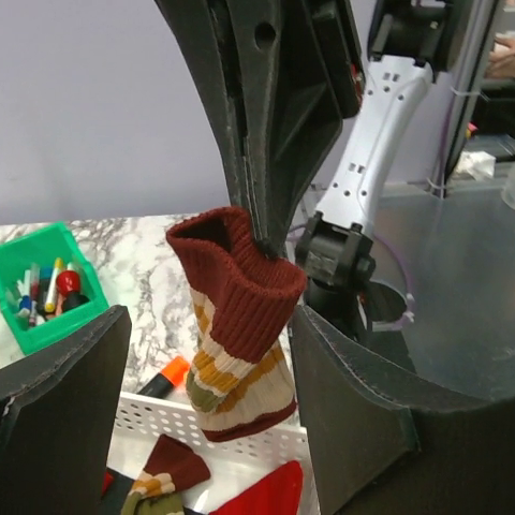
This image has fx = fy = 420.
With image rows numbered from the top starting at zero, is the row number of the red sock at pixel column 275, row 494 smaller than that of the dark red ribbed cuff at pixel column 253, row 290?
no
Treated as a south-up map, would the dark red ribbed cuff lie to the south of the red sock at pixel column 275, row 494?
yes
